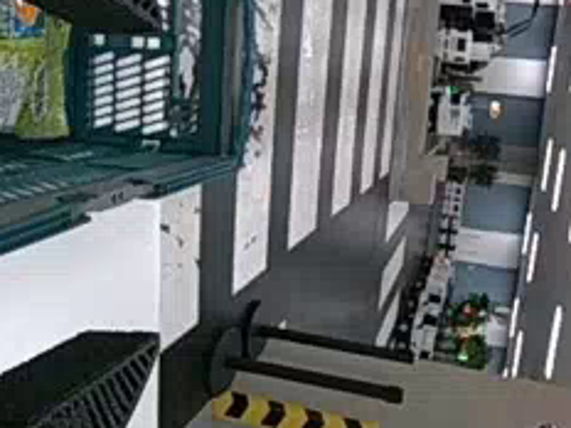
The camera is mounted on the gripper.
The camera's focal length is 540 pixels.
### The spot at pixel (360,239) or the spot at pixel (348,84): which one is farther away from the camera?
spot at pixel (360,239)

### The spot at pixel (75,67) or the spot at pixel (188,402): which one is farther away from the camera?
spot at pixel (188,402)

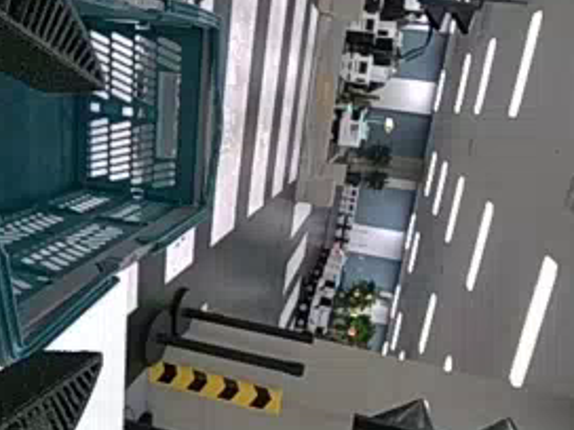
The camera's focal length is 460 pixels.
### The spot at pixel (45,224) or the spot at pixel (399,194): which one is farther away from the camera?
spot at pixel (399,194)

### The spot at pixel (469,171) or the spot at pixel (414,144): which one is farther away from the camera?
spot at pixel (414,144)

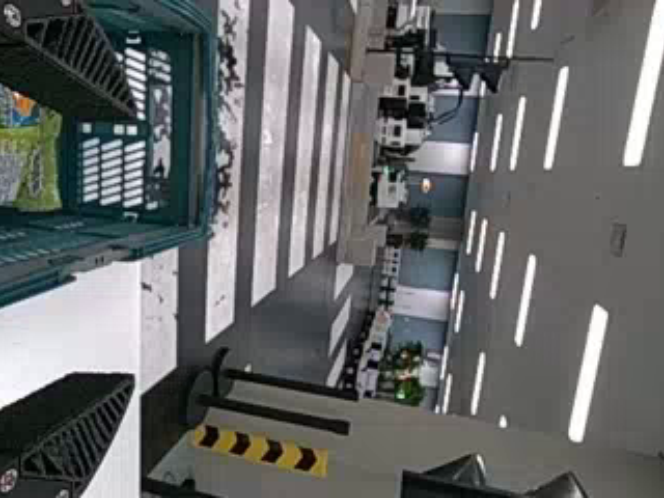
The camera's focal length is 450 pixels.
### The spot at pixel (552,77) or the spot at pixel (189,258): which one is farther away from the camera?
spot at pixel (552,77)

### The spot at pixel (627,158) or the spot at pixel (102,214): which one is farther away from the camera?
spot at pixel (627,158)

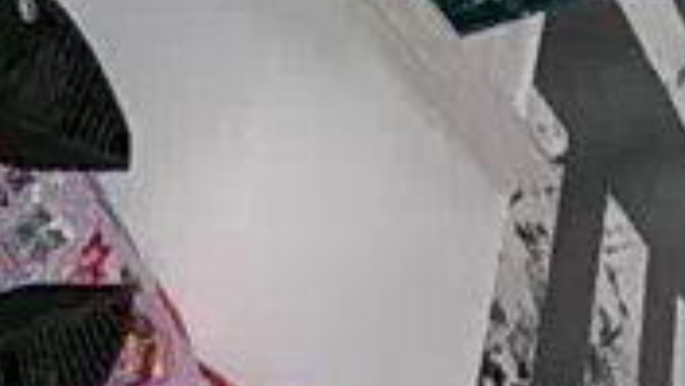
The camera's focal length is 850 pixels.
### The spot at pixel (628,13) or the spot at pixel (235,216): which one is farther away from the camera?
spot at pixel (628,13)

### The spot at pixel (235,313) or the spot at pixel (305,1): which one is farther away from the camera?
spot at pixel (305,1)

